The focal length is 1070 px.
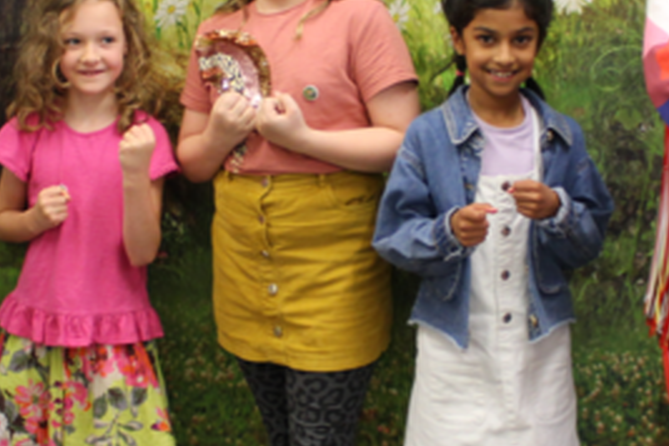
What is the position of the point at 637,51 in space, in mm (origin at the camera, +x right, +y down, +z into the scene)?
(675, -384, 2397)

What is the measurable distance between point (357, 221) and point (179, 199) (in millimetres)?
505

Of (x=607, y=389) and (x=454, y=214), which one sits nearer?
(x=454, y=214)

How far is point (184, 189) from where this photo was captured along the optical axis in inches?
100

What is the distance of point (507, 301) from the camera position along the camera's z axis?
2162 mm

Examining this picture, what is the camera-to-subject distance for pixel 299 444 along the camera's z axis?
91.0 inches

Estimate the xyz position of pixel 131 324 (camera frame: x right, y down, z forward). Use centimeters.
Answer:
(-44, 22, 234)

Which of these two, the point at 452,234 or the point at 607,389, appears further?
the point at 607,389

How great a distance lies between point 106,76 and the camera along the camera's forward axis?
2.31m

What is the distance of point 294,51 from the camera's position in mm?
2233

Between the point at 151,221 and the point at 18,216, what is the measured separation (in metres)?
0.32

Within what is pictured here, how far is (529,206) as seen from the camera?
6.74 feet

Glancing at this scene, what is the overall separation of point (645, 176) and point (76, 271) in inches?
50.7

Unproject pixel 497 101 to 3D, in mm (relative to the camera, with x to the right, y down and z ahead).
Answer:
(331, -248, 2184)

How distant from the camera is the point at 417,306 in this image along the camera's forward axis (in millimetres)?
2220

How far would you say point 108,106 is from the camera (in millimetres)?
2386

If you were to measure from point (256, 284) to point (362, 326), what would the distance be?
0.79 ft

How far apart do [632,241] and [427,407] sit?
2.11 ft

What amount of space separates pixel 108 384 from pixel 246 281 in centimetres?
38

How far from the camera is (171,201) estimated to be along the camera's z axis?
2557mm
